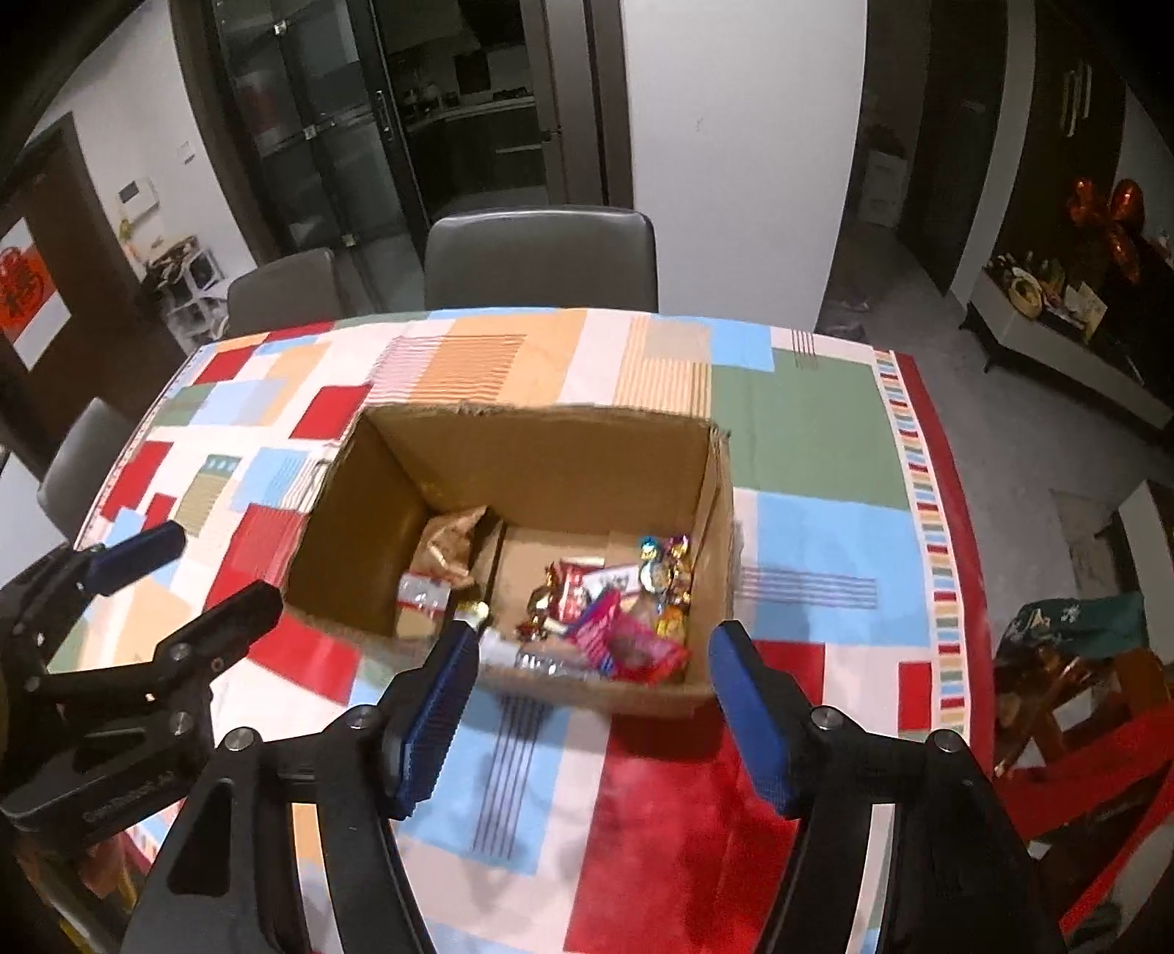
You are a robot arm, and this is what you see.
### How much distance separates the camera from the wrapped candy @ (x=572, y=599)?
Roughly 13.0 in from the viewpoint.

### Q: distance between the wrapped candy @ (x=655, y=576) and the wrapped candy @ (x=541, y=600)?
It comes to 3.5 in.

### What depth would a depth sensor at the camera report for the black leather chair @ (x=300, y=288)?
25.7 in from the camera.

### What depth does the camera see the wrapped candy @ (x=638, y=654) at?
The depth is 11.3 in.

